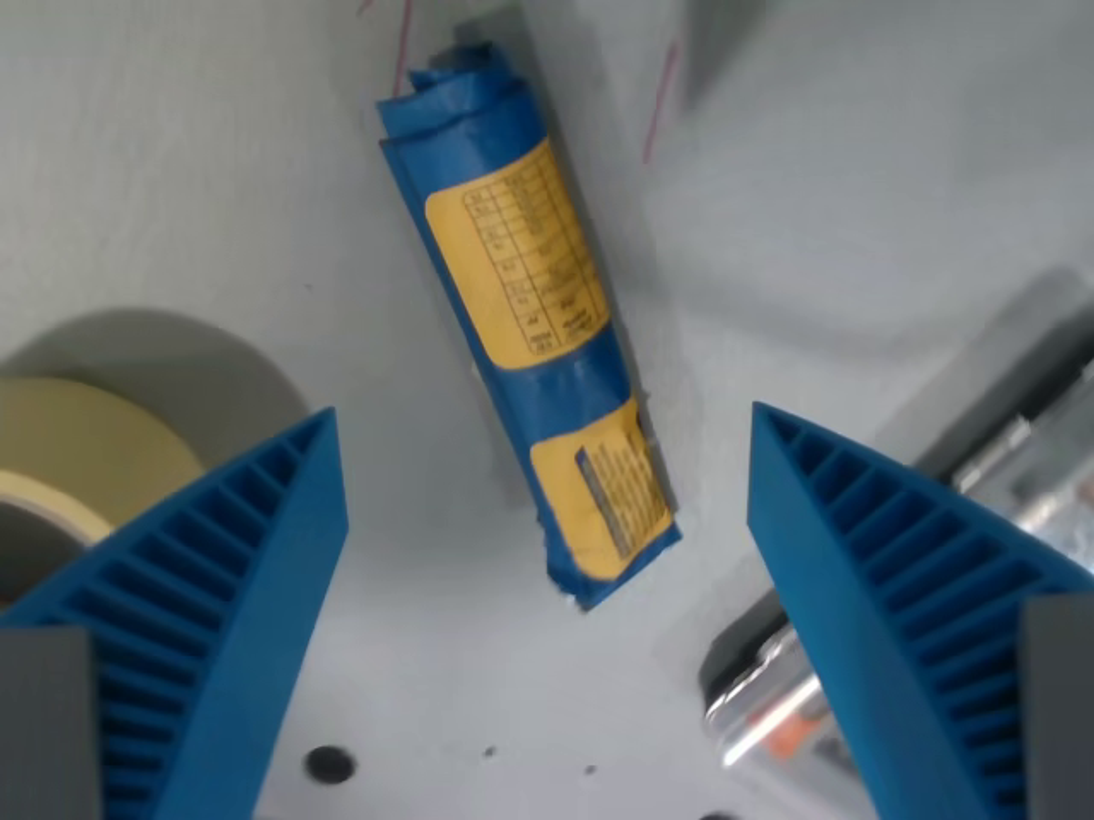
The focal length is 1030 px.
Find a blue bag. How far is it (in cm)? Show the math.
Pixel: (525, 325)
Opposite edges: (438, 68), (637, 573)
Apparent span = √((637 − 438)² + (573 − 68)²) = 543 px
True span ≈ 14.7 cm
Depth = focal length × true span / apparent span = 1030 × 14.7 / 543 = 27.9 cm
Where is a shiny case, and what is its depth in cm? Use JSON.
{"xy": [1043, 474], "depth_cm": 29.0}
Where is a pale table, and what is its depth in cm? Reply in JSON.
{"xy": [204, 190], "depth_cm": 26.8}
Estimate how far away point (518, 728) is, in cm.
35.0
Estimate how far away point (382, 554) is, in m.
0.318
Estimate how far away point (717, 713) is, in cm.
32.8
